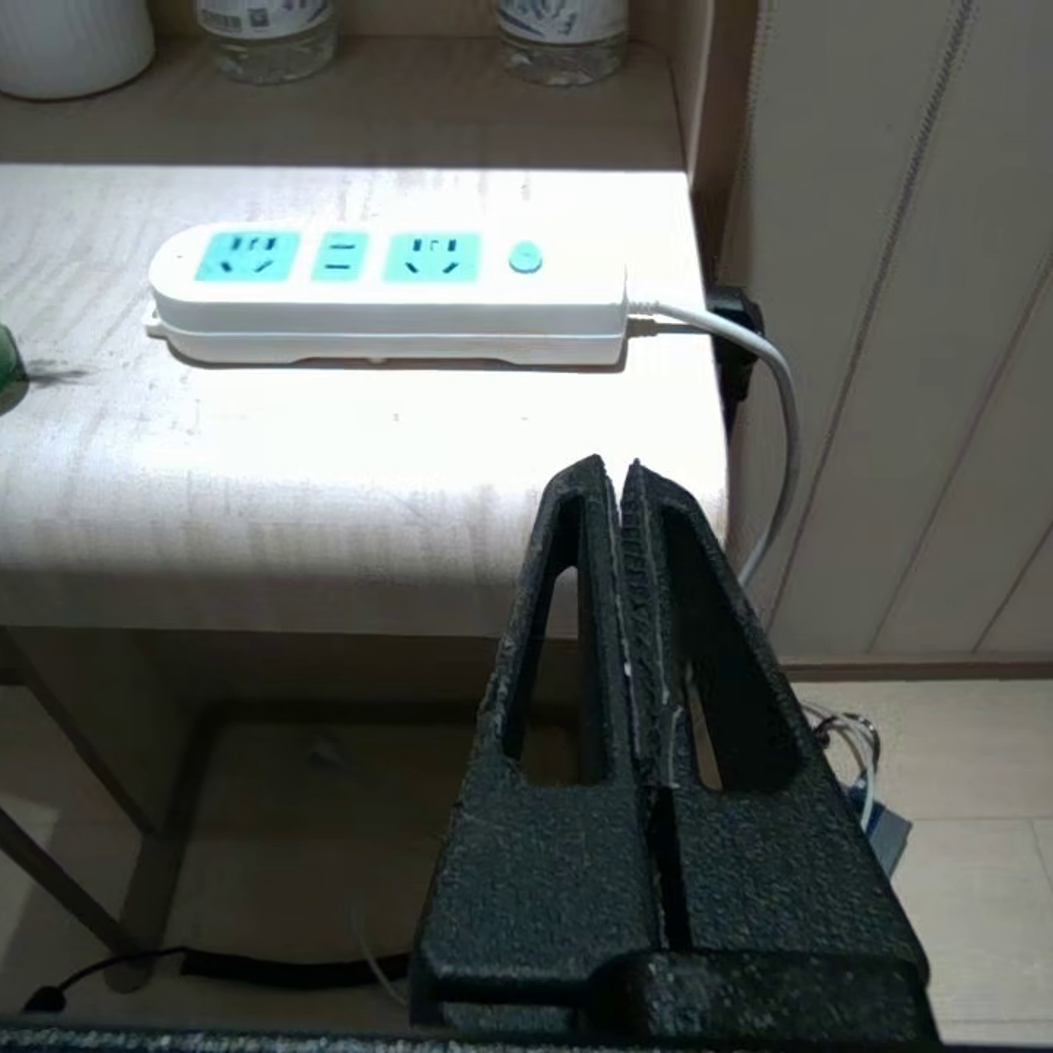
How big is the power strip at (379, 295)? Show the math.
Real size ~ 15.8 cm
Opposite edges: (153, 291), (627, 301)
Size in pixels = sqrt((627 - 153)**2 + (301 - 291)**2) = 474 px
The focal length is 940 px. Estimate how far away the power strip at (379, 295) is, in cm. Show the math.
Distance from the camera = focal length * real size / size in pixels = 940 * 15.8 / 474 = 31.3 cm
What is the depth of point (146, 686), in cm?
95.6
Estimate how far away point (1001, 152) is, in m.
0.642
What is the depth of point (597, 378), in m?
0.317
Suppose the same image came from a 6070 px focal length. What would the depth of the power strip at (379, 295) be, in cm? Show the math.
Distance from the camera = focal length * real size / size in pixels = 6070 * 15.8 / 474 = 202.3 cm
